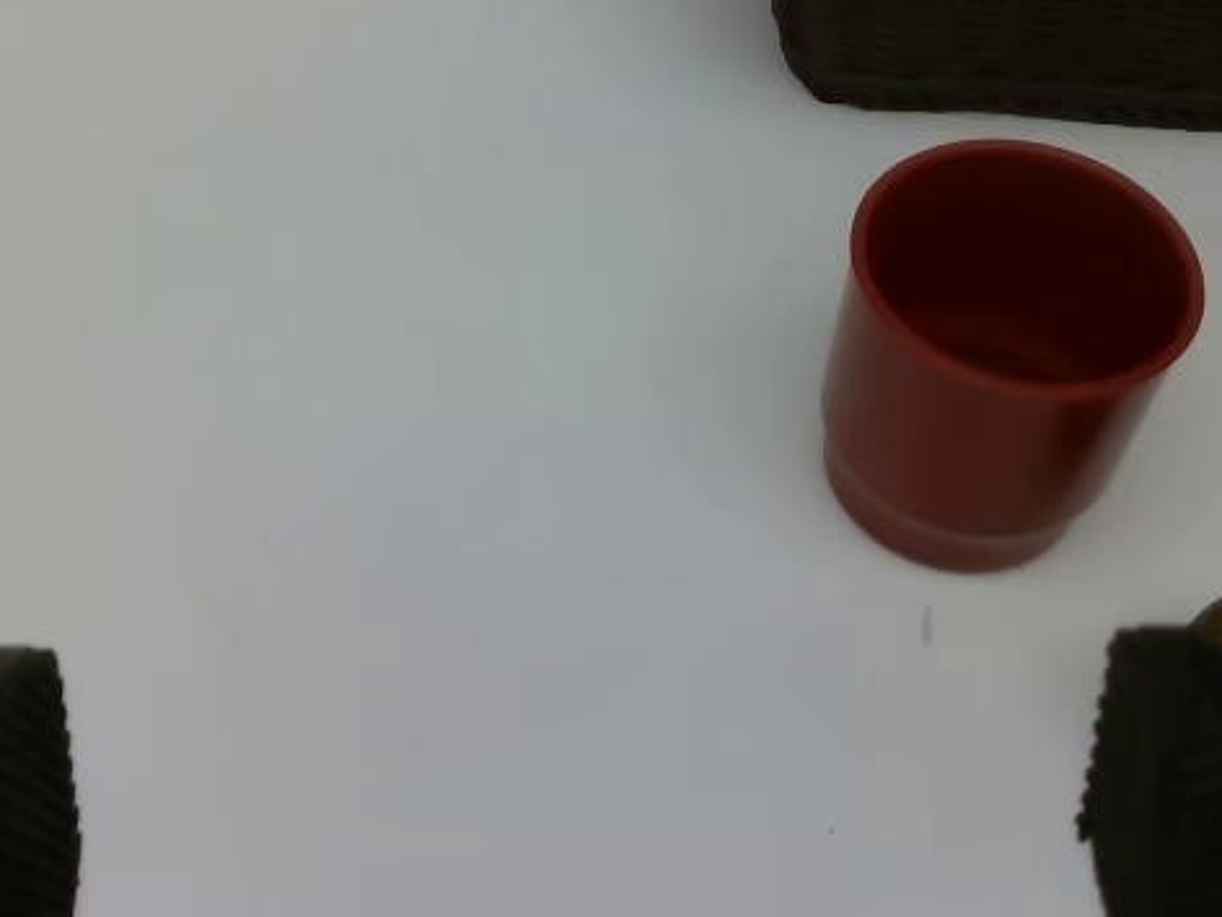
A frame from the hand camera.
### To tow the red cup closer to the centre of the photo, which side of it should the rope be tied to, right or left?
Left

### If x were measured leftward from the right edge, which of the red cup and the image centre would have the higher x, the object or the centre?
The centre

